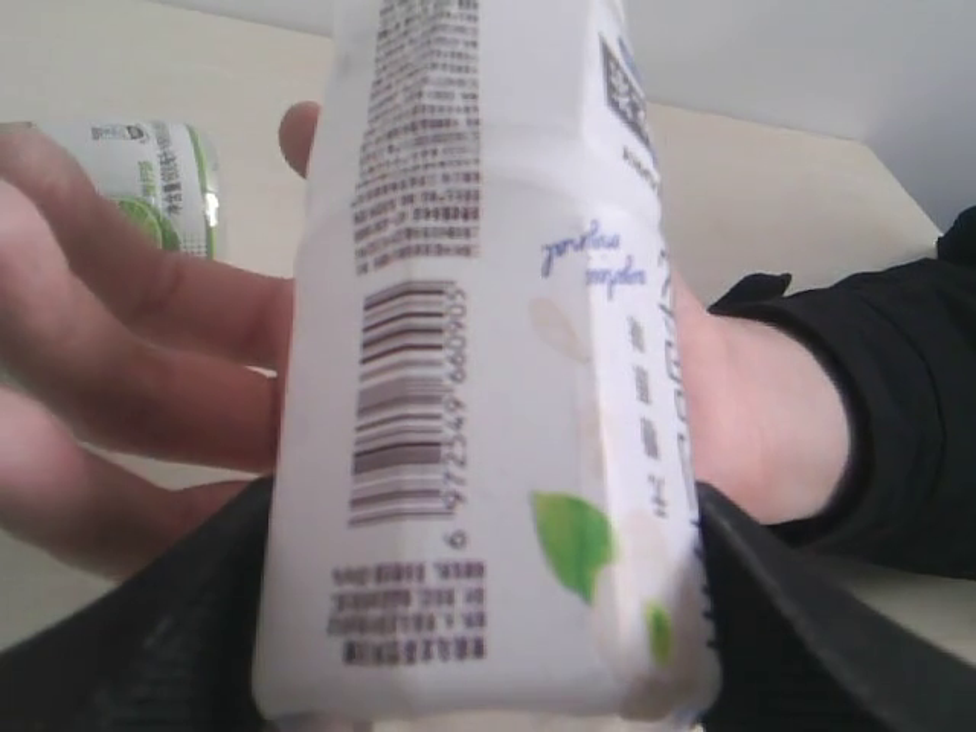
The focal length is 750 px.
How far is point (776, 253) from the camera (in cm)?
47.0
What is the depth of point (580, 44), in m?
0.117
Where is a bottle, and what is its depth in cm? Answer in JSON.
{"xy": [485, 548], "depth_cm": 8.1}
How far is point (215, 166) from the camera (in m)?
0.241
